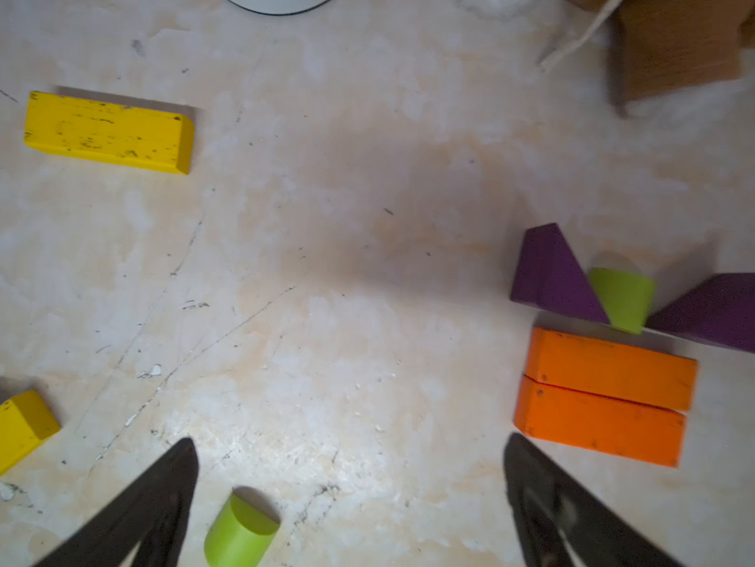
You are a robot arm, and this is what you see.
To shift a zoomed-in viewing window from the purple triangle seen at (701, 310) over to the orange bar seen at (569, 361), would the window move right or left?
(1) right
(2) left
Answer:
(2) left
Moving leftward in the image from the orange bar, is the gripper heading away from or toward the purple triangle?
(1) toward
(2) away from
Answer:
(2) away from
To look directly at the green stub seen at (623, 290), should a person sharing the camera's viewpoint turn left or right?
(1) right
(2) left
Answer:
(1) right
